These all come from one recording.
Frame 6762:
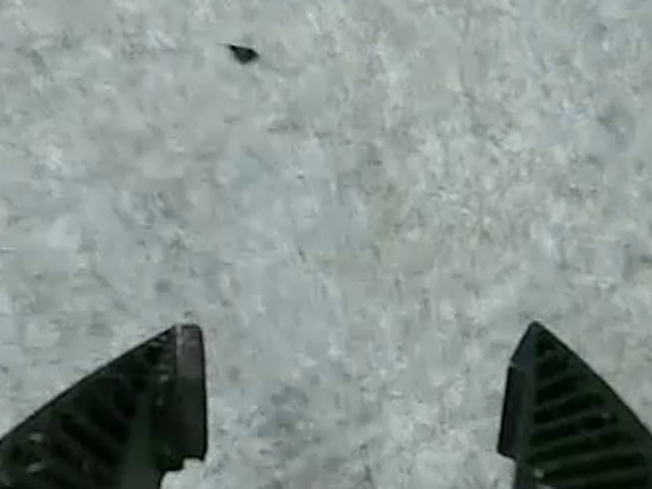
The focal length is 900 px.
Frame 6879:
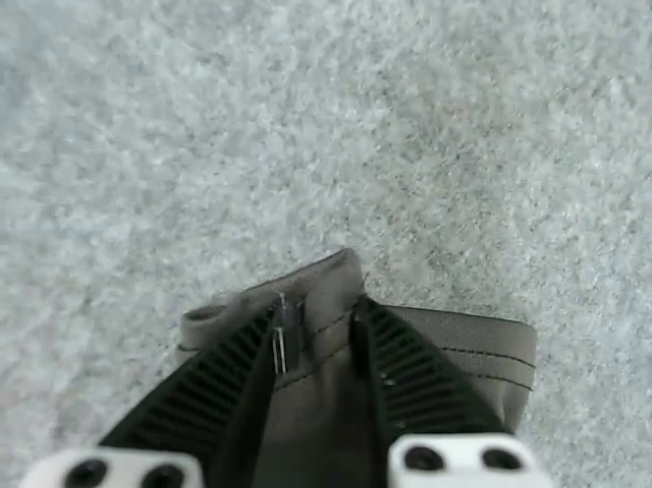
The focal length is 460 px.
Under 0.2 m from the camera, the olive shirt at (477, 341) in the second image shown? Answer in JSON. {"answer": true}
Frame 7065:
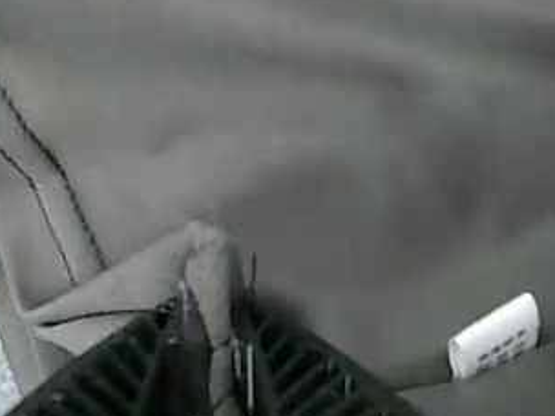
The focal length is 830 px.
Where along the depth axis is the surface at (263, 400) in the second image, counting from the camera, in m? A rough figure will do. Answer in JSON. {"answer_m": 0.11}
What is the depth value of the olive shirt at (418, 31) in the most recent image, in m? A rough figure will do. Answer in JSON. {"answer_m": 0.16}
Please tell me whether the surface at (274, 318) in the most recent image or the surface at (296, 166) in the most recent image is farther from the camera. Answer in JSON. {"answer": "surface at (296, 166) in the most recent image"}
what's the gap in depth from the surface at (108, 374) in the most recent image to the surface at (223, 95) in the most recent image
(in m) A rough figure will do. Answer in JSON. {"answer_m": 0.05}
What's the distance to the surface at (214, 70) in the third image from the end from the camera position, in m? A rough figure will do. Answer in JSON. {"answer_m": 0.19}
